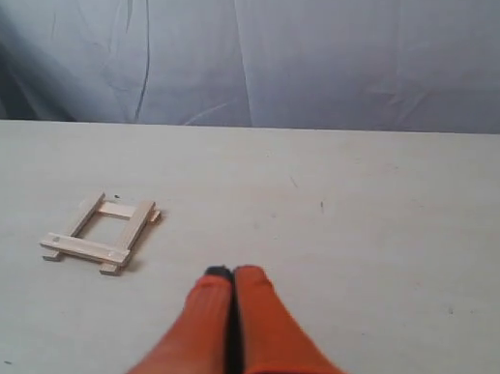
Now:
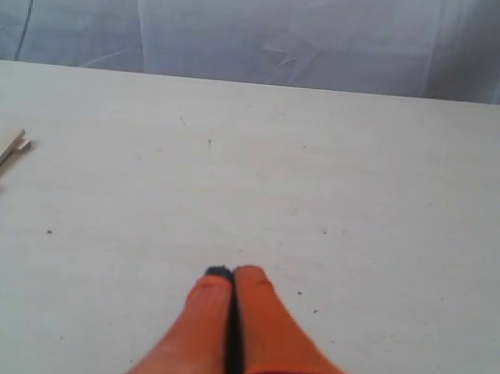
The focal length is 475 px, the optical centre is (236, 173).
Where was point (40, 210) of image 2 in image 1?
[175, 285]
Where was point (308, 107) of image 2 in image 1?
[422, 157]
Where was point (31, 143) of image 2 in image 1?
[161, 213]
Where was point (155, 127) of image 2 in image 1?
[268, 189]
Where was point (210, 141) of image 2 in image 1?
[323, 204]
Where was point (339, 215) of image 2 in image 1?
[466, 289]
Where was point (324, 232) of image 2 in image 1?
[450, 310]
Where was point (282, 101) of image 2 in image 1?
[393, 152]
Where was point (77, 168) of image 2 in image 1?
[203, 239]
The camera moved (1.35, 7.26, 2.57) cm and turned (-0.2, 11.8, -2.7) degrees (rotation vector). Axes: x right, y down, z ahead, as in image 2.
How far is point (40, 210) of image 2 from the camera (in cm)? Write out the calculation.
Same point in image 1: (175, 285)
Lens distortion: small
Corrected for the turn = (175, 285) rotated by (0.2, -11.8, 2.7) degrees = (66, 283)
Parallax in y = 283 − 210 = 73 px
Pixels from centre = 283 − 173 = 110 px
Depth = (focal length × move down − pixels from centre × move ahead) ÷ parallax = (475 × 7.26 − 110 × 2.57) ÷ 73 = (3448.5 − 282.7) ÷ 73 = 3165.8 ÷ 73 = 43.4 cm
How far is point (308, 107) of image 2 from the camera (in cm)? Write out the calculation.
Same point in image 1: (422, 157)
Lens distortion: small
Corrected for the turn = (422, 157) rotated by (0.2, -11.8, 2.7) degrees = (317, 162)
Parallax in y = 162 − 107 = 55 px
Pixels from centre = 162 − 173 = -11 px
Depth = (focal length × move down − pixels from centre × move ahead) ÷ parallax = (475 × 7.26 − (-11) × 2.57) ÷ 55 = (3448.5 − (-28.27)) ÷ 55 = 3476.77 ÷ 55 = 63.2 cm
